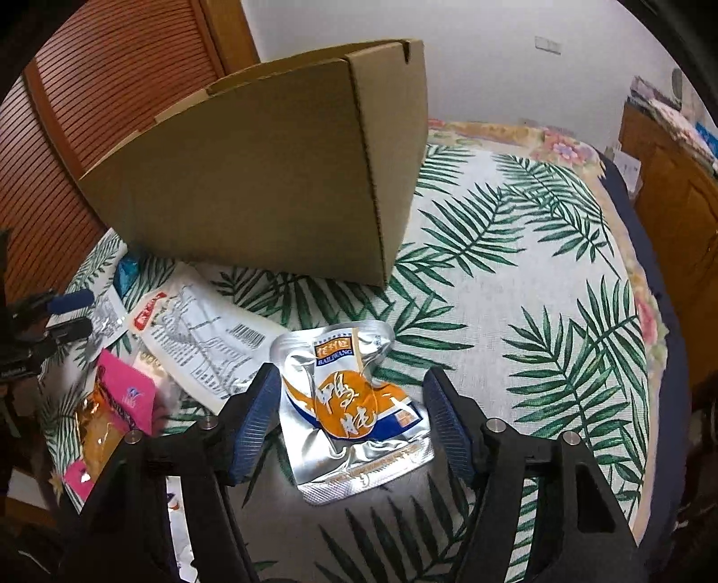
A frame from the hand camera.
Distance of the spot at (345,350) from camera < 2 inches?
No
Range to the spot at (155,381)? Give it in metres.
About 0.136 metres
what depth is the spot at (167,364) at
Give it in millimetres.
About 139 millimetres
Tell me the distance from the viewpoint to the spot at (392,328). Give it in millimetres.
About 145 millimetres
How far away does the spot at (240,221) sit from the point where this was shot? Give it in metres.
About 0.147 metres
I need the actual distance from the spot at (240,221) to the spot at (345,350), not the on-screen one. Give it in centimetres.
About 9.5 centimetres
